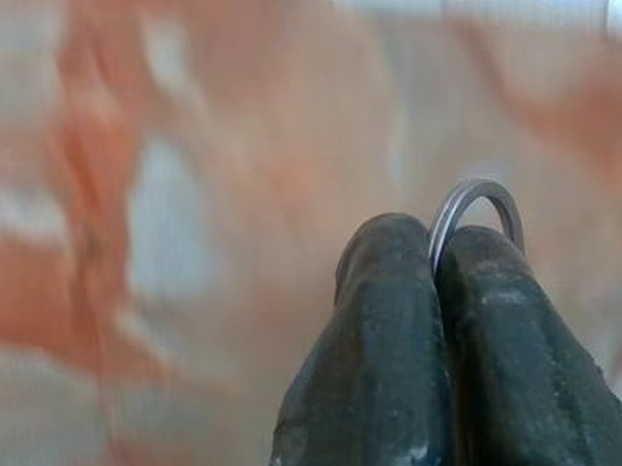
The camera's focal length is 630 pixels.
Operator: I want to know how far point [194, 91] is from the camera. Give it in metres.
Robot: 0.128 m
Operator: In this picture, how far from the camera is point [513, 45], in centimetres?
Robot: 13.1 cm
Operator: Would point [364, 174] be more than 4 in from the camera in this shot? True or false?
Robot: true
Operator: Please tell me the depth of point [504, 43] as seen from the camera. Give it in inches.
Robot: 5.2 in
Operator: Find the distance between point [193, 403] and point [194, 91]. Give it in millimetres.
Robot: 78 mm
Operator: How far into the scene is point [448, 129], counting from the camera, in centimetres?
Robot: 13.8 cm
